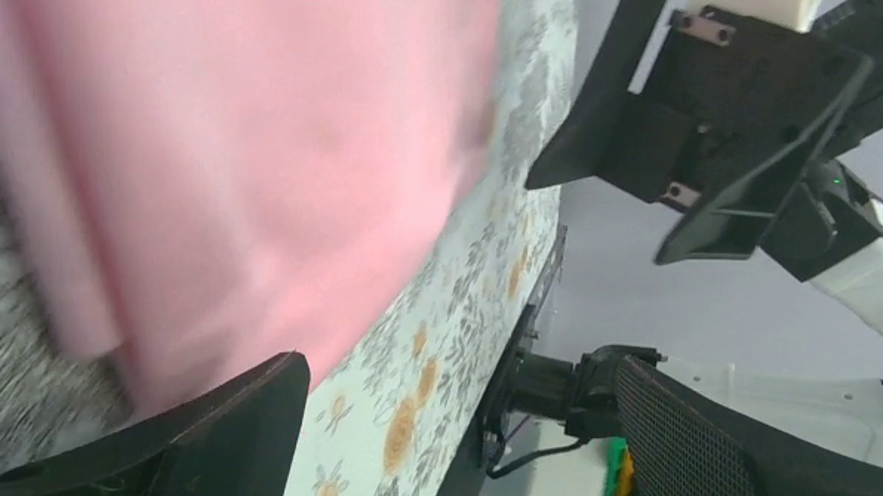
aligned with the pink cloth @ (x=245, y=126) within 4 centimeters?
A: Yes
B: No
B: No
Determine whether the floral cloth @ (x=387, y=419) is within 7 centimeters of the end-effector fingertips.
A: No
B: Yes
A: No
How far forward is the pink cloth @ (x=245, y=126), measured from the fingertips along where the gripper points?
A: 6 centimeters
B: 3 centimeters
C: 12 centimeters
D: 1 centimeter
B: 3 centimeters
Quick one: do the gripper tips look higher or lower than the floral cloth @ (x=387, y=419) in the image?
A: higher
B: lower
A: higher
